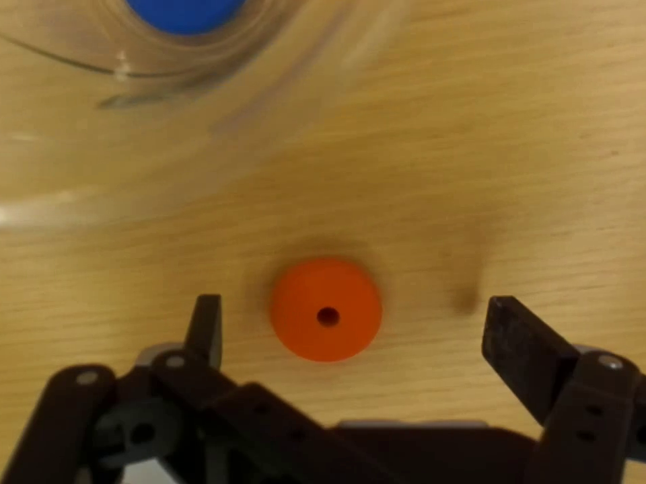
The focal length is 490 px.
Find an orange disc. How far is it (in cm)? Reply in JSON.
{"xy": [327, 303], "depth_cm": 16.5}
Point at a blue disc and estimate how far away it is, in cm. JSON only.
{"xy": [189, 22], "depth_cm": 13.8}
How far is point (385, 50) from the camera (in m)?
0.143
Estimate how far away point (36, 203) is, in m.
0.168
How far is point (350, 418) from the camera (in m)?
0.191
